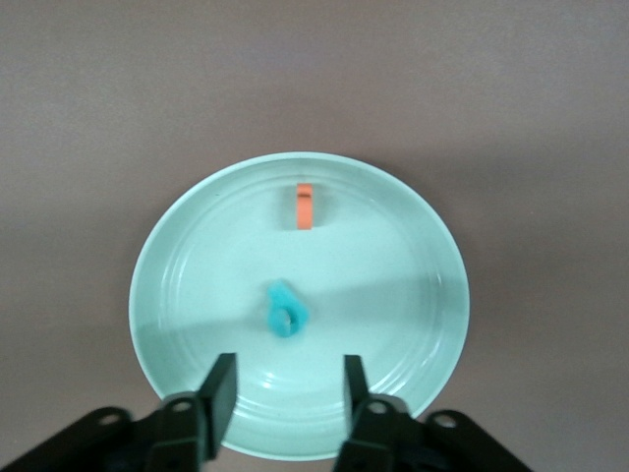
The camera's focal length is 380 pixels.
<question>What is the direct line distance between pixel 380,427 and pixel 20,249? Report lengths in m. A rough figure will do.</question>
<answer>0.24 m</answer>
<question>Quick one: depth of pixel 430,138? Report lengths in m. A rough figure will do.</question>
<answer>0.22 m</answer>
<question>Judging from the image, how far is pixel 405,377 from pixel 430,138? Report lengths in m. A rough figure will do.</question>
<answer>0.15 m</answer>
